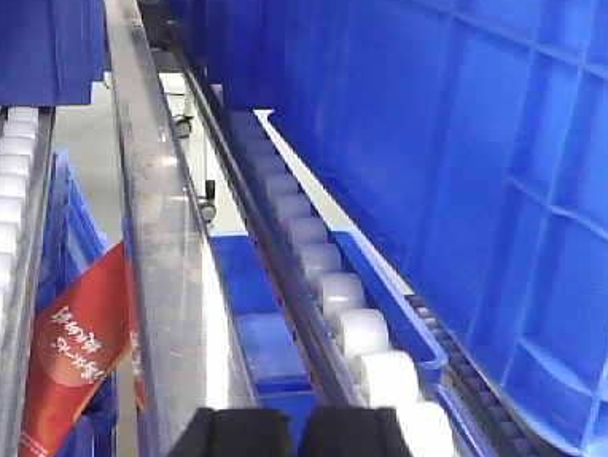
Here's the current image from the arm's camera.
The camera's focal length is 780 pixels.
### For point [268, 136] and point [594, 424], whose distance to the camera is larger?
It would be point [268, 136].

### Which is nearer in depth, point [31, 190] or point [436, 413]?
Looks like point [436, 413].

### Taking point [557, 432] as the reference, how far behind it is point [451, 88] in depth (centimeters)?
5.2 cm.

